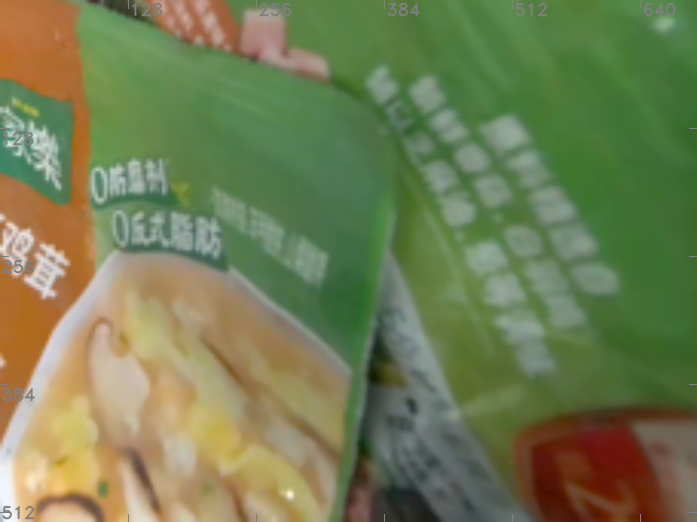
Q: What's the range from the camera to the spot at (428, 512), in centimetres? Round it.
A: 10
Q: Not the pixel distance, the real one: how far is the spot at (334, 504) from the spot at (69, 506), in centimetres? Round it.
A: 5
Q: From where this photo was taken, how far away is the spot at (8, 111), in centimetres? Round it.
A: 12
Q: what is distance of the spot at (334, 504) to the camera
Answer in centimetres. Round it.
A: 10
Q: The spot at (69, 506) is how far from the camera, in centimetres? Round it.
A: 11
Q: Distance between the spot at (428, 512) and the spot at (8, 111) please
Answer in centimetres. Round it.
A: 10
